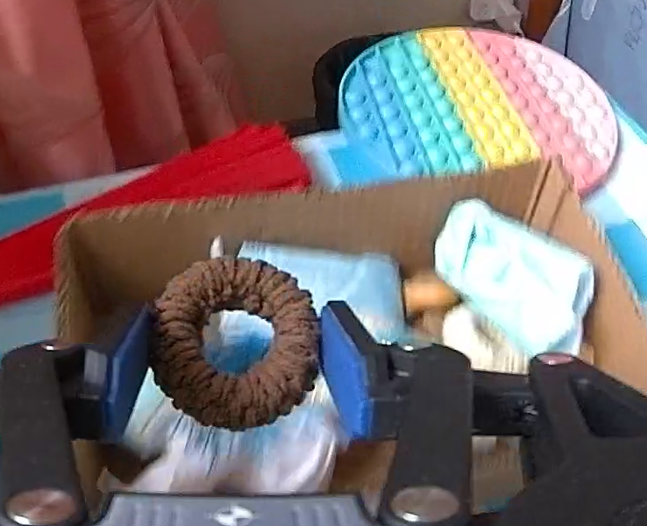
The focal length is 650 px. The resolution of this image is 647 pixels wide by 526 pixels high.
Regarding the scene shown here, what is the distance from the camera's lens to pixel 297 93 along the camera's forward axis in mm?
1189

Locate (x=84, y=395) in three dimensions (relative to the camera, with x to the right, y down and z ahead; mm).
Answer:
(-37, 22, 98)

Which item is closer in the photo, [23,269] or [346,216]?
[346,216]

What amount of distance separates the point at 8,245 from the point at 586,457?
0.33 meters

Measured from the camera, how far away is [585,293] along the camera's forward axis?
256 mm

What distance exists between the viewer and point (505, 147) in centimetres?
39.9

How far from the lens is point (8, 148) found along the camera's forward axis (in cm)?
45.1

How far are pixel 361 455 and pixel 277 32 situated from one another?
0.95m

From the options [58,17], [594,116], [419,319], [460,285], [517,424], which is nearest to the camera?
[517,424]

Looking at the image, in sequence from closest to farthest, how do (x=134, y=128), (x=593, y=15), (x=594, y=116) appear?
(x=594, y=116)
(x=134, y=128)
(x=593, y=15)

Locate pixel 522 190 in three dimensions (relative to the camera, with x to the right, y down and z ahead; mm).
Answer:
(97, -33, 307)

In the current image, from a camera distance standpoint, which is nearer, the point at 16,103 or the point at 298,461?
the point at 298,461

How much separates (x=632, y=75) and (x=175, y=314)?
0.91 meters

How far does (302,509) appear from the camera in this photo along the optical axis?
0.224 ft

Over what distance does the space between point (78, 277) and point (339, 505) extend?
226mm

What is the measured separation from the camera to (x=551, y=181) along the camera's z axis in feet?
0.97

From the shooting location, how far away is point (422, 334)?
1.015ft

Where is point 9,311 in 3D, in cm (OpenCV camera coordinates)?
(-16.5, 3.0, 32.0)

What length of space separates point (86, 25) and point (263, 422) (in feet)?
1.40

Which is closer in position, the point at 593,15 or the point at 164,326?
the point at 164,326

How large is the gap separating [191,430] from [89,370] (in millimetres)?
118

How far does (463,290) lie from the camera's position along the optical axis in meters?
0.28

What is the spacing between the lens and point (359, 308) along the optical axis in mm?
287
